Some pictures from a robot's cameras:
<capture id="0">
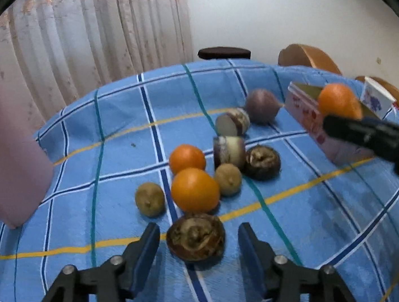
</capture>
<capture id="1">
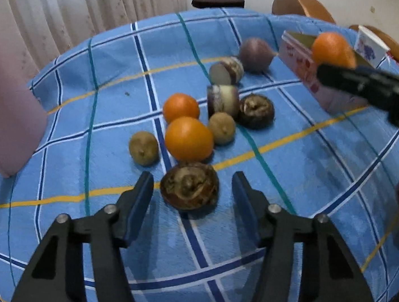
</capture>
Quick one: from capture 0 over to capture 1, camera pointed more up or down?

down

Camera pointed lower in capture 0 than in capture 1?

no

